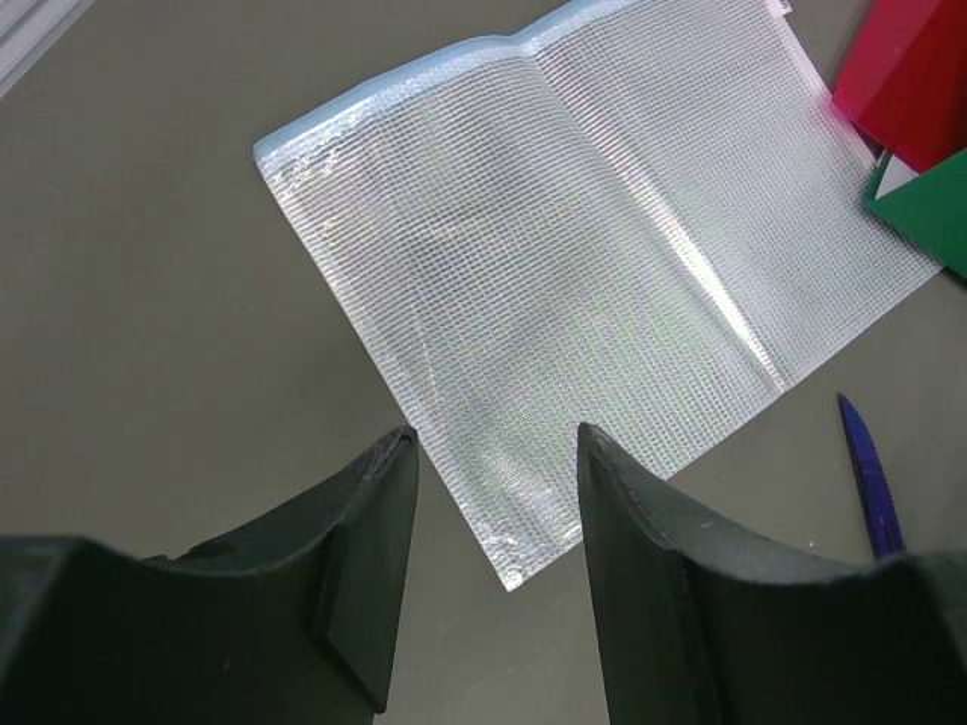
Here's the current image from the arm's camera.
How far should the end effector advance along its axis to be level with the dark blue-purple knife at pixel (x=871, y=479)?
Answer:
0.079 m
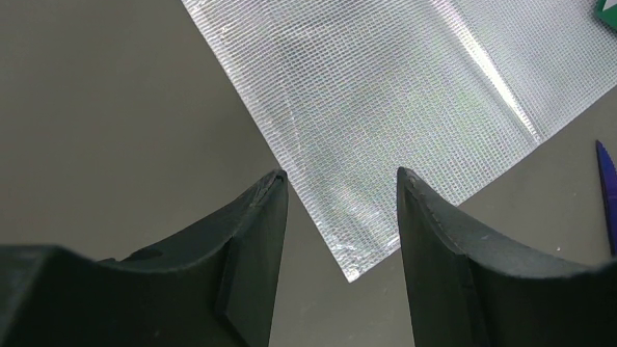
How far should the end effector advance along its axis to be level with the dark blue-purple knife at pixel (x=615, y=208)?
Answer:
0.077 m
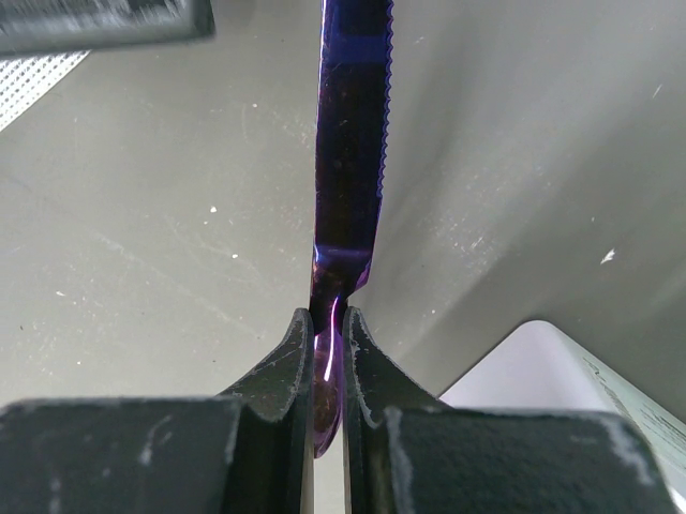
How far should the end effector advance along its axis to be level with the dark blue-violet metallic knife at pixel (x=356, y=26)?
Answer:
0.030 m
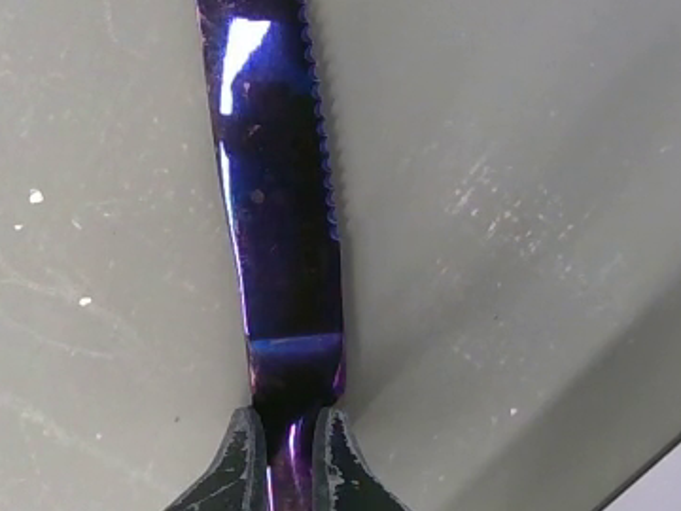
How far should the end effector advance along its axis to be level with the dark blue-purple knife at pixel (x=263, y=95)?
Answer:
0.026 m
